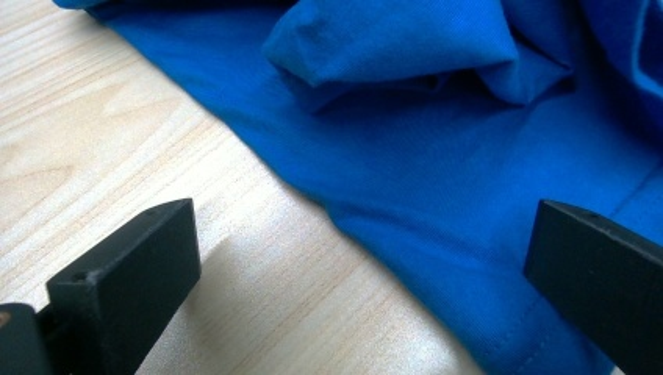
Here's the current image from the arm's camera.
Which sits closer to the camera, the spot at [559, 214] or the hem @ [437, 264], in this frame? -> the spot at [559, 214]
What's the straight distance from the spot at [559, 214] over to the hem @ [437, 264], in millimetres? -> around 33 mm
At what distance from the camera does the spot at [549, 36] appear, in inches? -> around 4.3 in
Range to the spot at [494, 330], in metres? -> around 0.087 m
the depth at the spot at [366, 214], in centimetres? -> around 10.1 cm
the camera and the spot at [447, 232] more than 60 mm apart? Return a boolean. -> true
